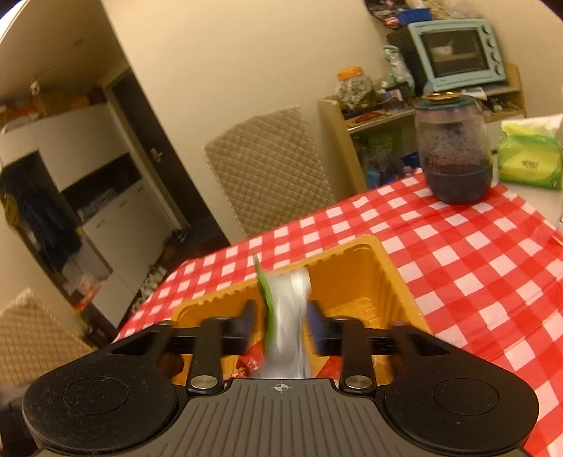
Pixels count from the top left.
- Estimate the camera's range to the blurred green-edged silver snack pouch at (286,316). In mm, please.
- I'd say 127 millimeters.
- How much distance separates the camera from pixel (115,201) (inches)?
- About 88.3 inches from the camera.
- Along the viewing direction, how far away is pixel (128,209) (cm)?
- The camera is 239.6 centimeters from pixel (128,209).
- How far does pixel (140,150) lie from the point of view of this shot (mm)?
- 2700 millimeters.
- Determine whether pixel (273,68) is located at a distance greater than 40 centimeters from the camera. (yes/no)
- Yes.
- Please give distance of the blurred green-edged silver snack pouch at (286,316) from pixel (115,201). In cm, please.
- It comes to 272.5 centimeters.
